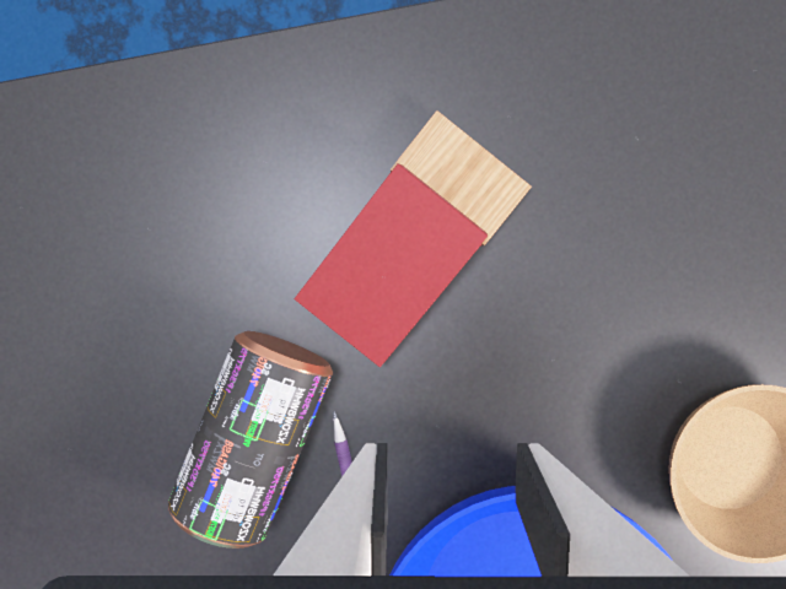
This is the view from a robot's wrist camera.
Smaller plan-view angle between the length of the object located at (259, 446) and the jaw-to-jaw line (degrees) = 68°
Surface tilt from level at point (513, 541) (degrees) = 0°
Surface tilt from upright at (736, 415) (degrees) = 90°
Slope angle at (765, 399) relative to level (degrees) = 63°
